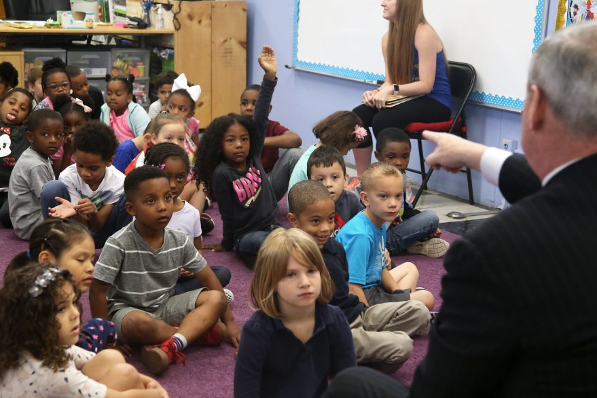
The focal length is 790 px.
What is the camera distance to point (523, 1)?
13.5 feet

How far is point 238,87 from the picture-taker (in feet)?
21.2

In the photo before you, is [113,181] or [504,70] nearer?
[113,181]

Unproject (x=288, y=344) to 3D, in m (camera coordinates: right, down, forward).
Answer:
(-0.02, 0.34, 1.85)

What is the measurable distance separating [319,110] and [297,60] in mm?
453

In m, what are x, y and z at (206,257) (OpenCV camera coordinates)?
(-0.41, 0.26, 3.48)

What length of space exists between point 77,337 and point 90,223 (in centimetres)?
153

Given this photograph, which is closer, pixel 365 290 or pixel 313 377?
pixel 313 377

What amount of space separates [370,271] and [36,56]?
4.22m

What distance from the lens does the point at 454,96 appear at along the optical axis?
457cm

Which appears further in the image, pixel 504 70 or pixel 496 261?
pixel 504 70

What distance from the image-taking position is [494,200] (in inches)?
175

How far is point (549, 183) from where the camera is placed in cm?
117

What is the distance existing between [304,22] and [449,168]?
4239 mm

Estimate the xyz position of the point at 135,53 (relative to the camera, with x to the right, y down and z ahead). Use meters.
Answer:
(-1.32, -1.17, 6.36)

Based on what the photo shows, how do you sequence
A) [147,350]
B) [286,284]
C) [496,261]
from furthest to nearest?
[147,350], [286,284], [496,261]

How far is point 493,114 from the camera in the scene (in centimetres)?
439

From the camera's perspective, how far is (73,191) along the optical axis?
3325mm

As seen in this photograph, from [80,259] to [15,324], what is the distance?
0.49 meters

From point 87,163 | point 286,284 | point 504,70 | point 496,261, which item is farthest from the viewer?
point 504,70

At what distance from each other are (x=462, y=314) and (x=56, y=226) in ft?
4.41

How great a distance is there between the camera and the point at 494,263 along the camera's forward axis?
3.62 feet

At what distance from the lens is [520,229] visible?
112 cm
